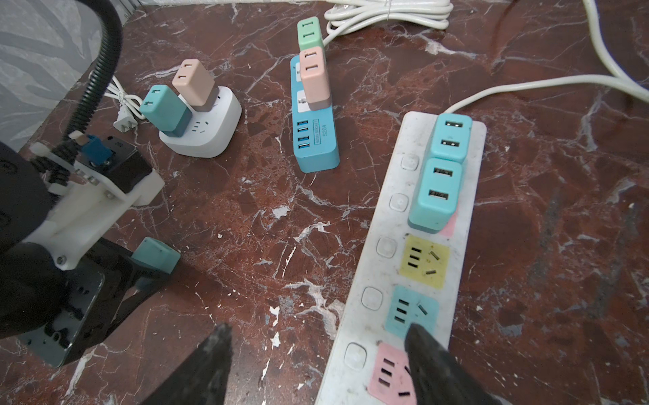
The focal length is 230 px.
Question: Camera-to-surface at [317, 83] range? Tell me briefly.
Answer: The surface at [317, 83] sits about 9.5 in away.

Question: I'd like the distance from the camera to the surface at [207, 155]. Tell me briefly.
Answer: Depth: 12.4 in.

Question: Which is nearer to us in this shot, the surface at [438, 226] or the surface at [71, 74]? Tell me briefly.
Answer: The surface at [438, 226], it seems.

